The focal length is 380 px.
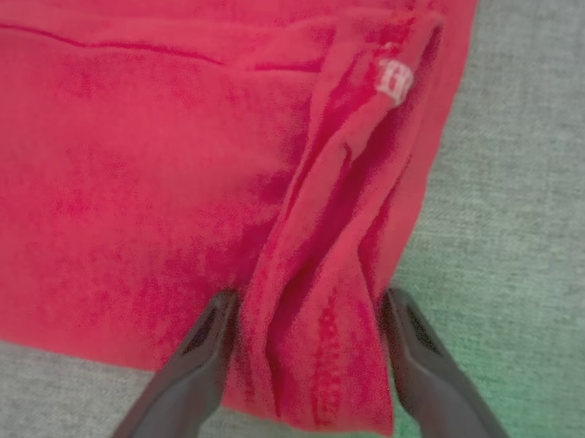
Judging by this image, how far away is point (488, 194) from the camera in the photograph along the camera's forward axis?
0.313 feet

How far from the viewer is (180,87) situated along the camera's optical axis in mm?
98

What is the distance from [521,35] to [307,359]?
0.100m

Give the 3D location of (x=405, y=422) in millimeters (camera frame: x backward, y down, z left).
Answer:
(-93, 51, -28)

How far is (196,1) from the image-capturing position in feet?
0.329

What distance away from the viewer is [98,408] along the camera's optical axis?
0.324ft

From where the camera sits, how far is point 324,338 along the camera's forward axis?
8.7 cm

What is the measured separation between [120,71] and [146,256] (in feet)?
0.157

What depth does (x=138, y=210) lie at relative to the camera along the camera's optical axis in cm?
9.8

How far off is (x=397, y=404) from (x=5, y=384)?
105 millimetres

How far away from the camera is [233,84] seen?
96mm

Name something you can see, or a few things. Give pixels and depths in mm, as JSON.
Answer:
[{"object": "small white label", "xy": [395, 80], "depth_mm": 84}]

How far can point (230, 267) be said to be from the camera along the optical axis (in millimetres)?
95

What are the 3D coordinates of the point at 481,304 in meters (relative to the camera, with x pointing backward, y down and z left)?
(-0.093, 0.021, -0.047)

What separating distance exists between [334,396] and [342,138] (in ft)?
0.193
